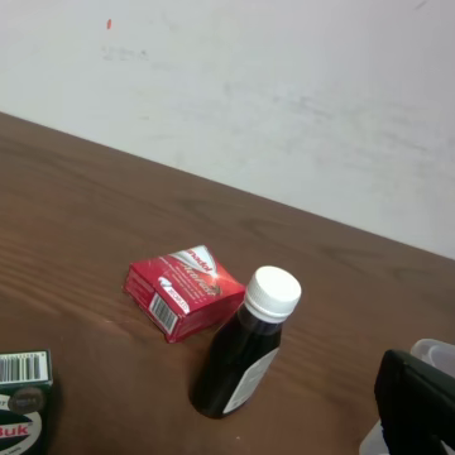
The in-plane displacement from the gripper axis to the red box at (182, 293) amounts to 0.8 cm to the right and 12.0 cm down.
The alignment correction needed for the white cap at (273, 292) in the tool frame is 6.0 cm to the right and 6.8 cm down.
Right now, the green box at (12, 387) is 13.8 cm from the gripper tips.
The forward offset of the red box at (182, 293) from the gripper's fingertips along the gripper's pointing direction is 20.2 cm.
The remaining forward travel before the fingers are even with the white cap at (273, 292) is 13.0 cm.
